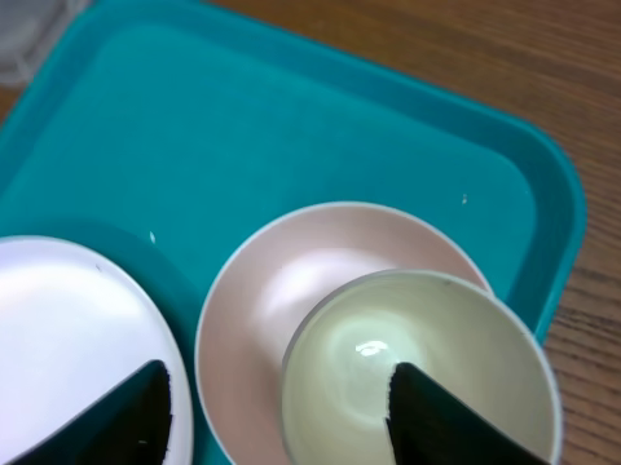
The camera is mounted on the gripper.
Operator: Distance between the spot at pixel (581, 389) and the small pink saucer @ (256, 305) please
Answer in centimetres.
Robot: approximately 15.5 centimetres
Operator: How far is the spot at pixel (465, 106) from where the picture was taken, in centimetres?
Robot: approximately 22.1 centimetres
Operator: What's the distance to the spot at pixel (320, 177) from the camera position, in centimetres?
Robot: approximately 22.8 centimetres
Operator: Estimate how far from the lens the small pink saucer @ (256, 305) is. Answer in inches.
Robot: approximately 7.8 inches
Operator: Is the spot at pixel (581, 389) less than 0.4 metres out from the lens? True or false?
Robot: true
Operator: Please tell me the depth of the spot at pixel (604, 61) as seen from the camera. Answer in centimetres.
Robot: approximately 23.9 centimetres
